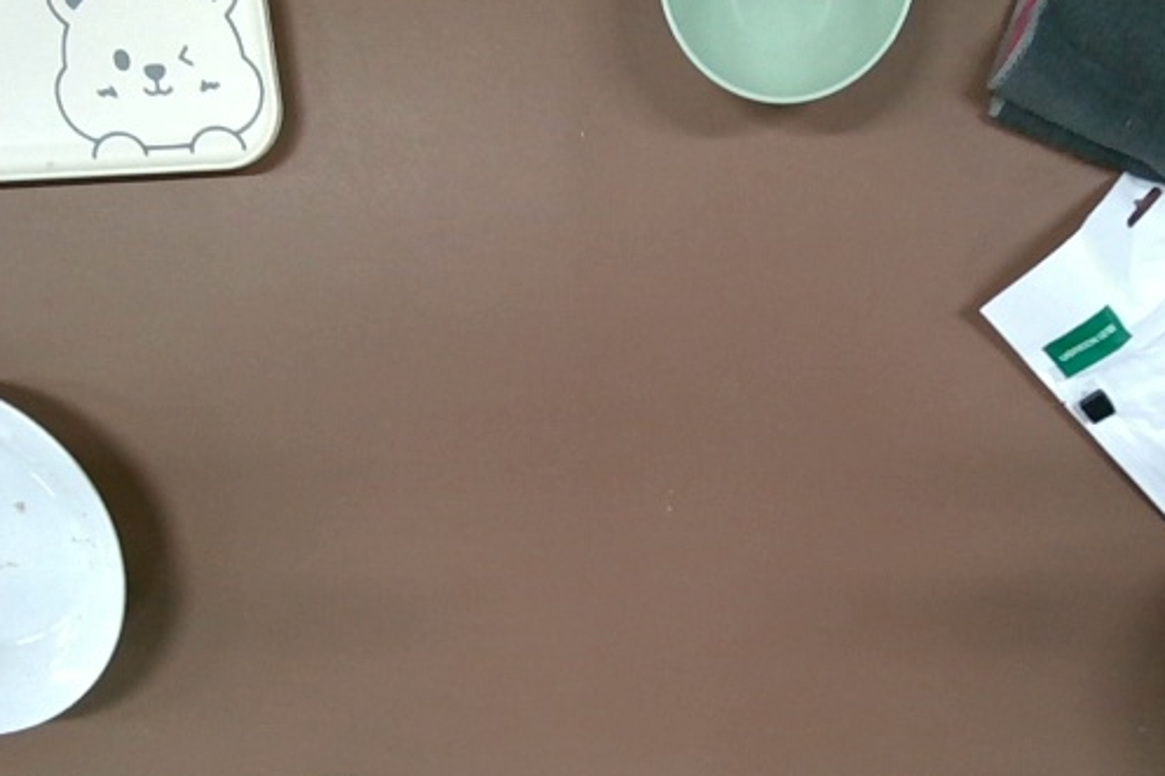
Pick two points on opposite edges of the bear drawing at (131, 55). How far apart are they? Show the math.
True span ≈ 10.1 cm
Edge pixels: (63, 59), (243, 49)
Span in the image = sqrt((243 - 63)^2 + (59 - 49)^2) = 180 px
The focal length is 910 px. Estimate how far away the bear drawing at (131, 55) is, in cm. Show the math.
Depth = focal length * true span / span in the image = 910 * 10.1 / 180 = 51.1 cm
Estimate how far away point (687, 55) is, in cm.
43.9
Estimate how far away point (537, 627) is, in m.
0.560
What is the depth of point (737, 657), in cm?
55.9
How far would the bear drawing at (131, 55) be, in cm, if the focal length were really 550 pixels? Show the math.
Depth = focal length * true span / span in the image = 550 * 10.1 / 180 = 30.9 cm
